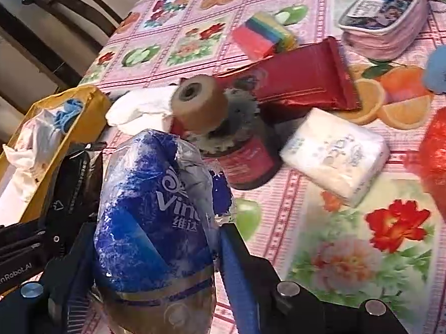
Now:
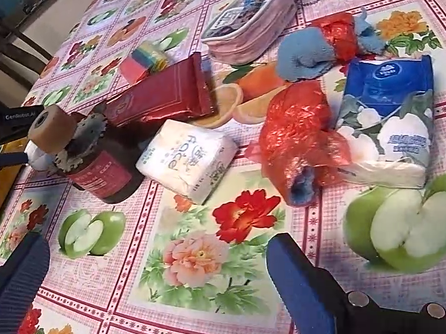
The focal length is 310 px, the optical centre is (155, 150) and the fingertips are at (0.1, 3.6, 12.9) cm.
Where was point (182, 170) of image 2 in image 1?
[341, 169]
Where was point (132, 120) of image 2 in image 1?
[270, 101]
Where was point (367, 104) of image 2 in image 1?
out of view
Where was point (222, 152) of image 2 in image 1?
[380, 157]
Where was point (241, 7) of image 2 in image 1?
[380, 0]
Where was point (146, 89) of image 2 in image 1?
[281, 68]
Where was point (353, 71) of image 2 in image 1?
out of view
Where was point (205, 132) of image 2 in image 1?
[362, 131]
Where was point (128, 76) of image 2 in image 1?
[246, 47]
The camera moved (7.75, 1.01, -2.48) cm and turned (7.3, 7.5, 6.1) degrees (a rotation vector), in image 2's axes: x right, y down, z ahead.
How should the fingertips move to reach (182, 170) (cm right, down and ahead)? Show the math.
Match in image 1: (341, 169)
Lens distortion: too large to triangulate
Estimated depth ≈ 20.3 cm
Right of the camera = (x - centre x) · depth / focal length = (182 - 155) · 20.3 / 310 = 1.8 cm
Down from the camera = (y - centre y) · depth / focal length = (170 - 150) · 20.3 / 310 = 1.3 cm
From the fingertips = (right, down, depth) - fingertips = (1.8, 1.3, 20.3) - (0.1, 3.6, 12.9) = (1.7, -2.3, 7.4) cm
If I closed now, would that point be between the fingertips? no
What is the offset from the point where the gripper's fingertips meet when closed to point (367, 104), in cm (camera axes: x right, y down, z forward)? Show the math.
Match in image 1: out of view, so can't triangulate
Estimated depth ≈ 13.2 cm
Right of the camera ≈ 10.9 cm
Down from the camera ≈ -2.4 cm
From the fingertips = (right, down, depth) - fingertips = (10.9, -2.4, 13.2) - (0.1, 3.6, 12.9) = (10.8, -6.0, 0.3) cm
If I closed now, would that point be between the fingertips? no
